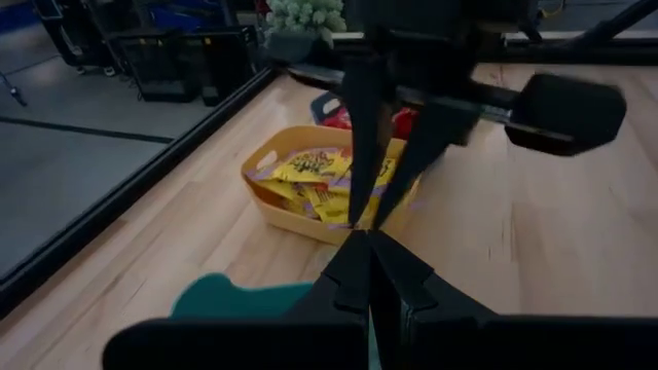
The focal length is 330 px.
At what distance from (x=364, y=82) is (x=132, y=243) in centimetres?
27.8

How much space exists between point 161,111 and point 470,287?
276.3 centimetres

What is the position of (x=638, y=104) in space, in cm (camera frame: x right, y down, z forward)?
(40.0, -10.9, 42.9)

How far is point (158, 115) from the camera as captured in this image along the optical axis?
2.478 m

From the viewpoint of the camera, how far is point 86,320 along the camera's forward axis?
260 millimetres

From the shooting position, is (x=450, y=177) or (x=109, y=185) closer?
(x=450, y=177)

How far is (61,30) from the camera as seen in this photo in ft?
10.446

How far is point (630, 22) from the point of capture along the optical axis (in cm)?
49.7

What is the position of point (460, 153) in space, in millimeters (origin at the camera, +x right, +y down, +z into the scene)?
(148, -40, 383)

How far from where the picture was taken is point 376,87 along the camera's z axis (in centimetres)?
17.8

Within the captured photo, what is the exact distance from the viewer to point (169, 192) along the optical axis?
1.244 feet

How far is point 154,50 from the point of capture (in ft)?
8.010

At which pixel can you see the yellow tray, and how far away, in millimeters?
(278, 210), 281 millimeters

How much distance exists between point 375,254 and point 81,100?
365.0 cm

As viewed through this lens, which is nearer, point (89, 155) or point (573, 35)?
point (573, 35)

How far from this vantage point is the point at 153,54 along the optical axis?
2.463 m

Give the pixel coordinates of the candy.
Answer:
(320, 185)

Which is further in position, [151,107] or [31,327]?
[151,107]

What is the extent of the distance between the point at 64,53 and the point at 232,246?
4.199 meters
